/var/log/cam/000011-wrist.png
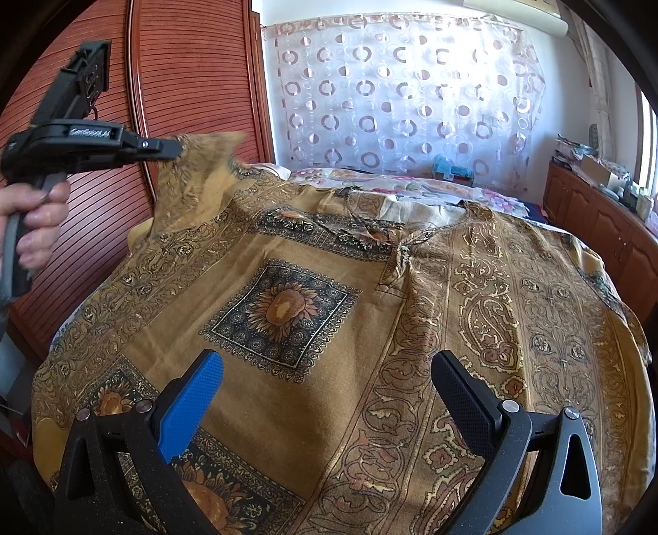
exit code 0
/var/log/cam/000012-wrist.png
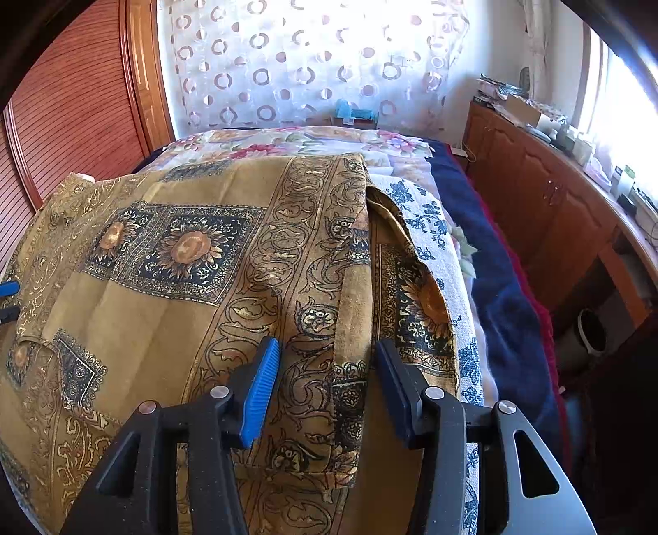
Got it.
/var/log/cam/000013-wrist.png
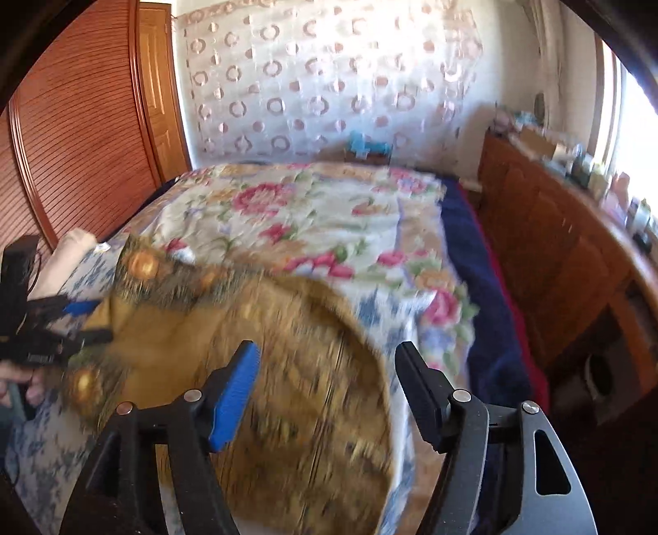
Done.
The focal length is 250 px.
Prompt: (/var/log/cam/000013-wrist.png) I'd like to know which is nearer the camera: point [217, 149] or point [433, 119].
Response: point [433, 119]

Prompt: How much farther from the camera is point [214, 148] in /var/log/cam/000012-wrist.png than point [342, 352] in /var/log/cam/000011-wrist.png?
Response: 82.2cm

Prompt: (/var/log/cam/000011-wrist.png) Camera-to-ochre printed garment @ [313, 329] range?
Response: 17.8cm

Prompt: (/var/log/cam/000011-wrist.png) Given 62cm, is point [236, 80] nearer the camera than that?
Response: no

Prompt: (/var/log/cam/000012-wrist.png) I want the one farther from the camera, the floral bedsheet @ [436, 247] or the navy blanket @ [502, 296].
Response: the navy blanket

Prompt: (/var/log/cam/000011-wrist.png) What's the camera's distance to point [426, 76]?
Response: 129.8cm

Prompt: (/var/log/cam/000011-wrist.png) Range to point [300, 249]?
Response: 25.6cm

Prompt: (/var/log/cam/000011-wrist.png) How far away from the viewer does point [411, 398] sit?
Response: 13.0cm

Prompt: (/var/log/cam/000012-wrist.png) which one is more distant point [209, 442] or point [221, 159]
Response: point [221, 159]

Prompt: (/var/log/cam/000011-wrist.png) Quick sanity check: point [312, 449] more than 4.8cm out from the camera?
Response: yes

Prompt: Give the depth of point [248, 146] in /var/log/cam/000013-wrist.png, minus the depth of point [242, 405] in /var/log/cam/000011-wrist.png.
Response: 171.2cm

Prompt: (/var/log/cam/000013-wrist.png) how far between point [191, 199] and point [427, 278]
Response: 107.1cm

